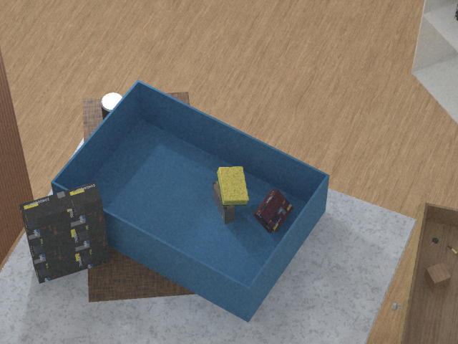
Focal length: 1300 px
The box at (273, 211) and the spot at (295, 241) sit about 0.12 meters from each other.
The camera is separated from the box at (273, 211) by 3.43 meters.
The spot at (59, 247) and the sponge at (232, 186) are 0.49 meters apart.
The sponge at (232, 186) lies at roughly 3.42 meters from the camera.
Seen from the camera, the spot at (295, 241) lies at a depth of 3.35 meters.
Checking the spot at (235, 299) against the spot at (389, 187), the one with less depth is the spot at (235, 299).
